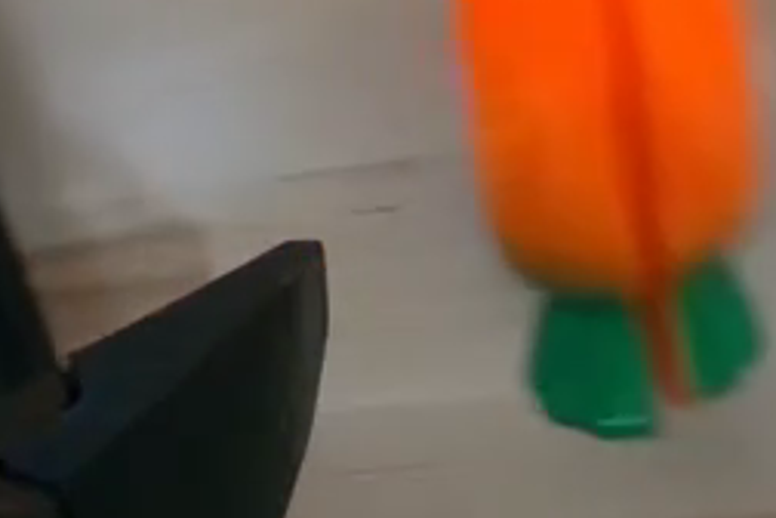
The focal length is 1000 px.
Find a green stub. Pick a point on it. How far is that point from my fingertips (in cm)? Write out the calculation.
Where the fingertips would meet: pixel (625, 286), depth ≈ 11.0 cm
Green stub: pixel (592, 368), depth ≈ 13.9 cm
Ahead = object depth - fingertip depth = 13.9 - 11.0 = 2.9 cm
Right of the fingertips ≈ -0.2 cm
Down from the fingertips ≈ 1.7 cm
Total distance = sqrt(ahead^2 + right^2 + down^2) = sqrt(2.9^2 + (-0.2)^2 + 1.7^2) = 3.4 cm
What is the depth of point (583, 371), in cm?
13.9
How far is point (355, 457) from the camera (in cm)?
18.2
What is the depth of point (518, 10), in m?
0.125
